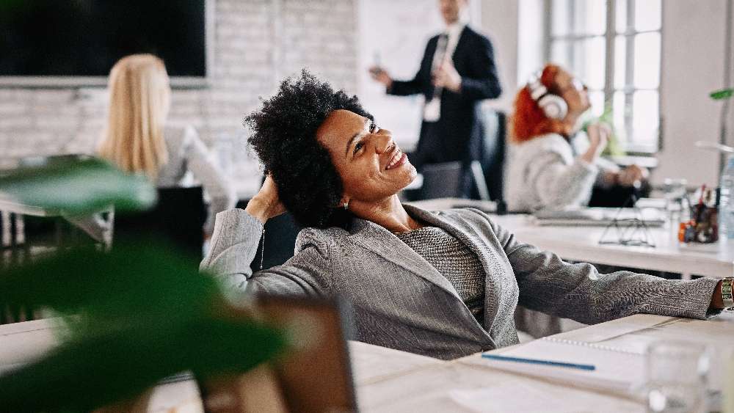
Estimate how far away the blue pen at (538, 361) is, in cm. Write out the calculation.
Opposite edges: (481, 355), (595, 368)
Real size across the line of sight ≈ 16.4 cm
Size in pixels = √((595 - 481)² + (368 - 355)²) = 115 px
Focal length ≈ 870 px
Distance from the camera = focal length × real size / size in pixels = 870 × 16.4 / 115 = 124.1 cm
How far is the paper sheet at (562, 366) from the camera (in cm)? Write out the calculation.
Opposite edges: (481, 354), (642, 387)
Real size across the line of sight ≈ 23.5 cm
Size in pixels = √((642 - 481)² + (387 - 354)²) = 164 px
Distance from the camera = focal length × real size / size in pixels = 870 × 23.5 / 164 = 124.7 cm
